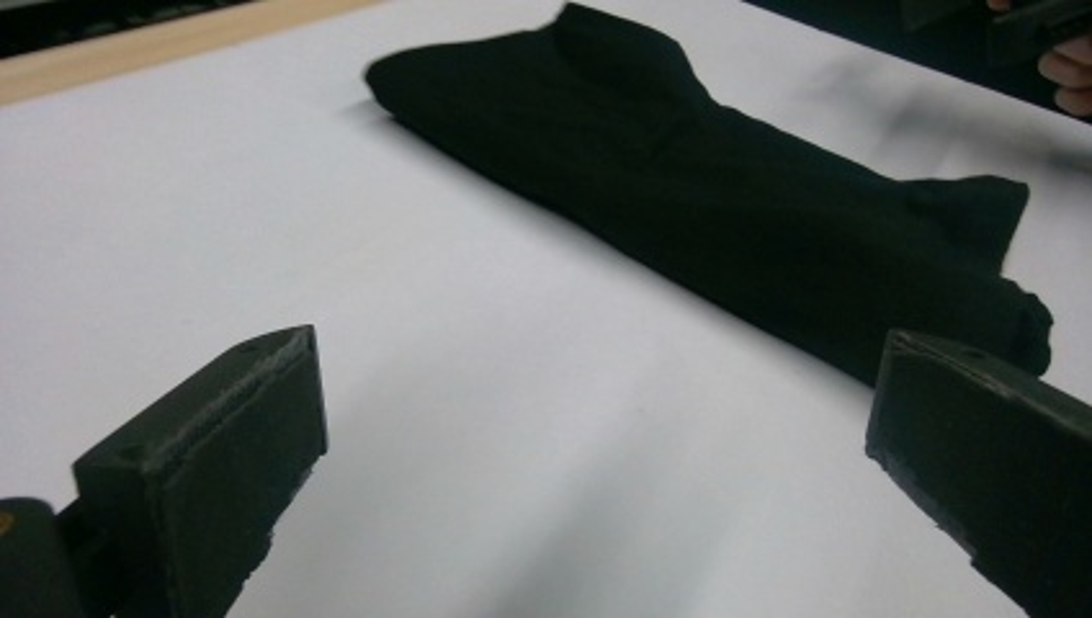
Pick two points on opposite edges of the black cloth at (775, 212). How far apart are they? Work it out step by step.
Physical size ≈ 33.2 cm
Endpoints: (398, 54), (1047, 327)
Apparent size = √((1047 - 398)² + (327 - 54)²) = 704 px
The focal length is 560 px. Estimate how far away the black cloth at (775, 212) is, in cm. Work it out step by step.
Distance = focal length · physical size / apparent size = 560 · 33.2 / 704 = 26.4 cm
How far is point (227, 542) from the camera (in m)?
0.064
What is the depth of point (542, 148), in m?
0.288
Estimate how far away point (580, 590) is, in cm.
15.9
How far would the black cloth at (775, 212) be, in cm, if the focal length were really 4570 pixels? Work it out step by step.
Distance = focal length · physical size / apparent size = 4570 · 33.2 / 704 = 215.5 cm
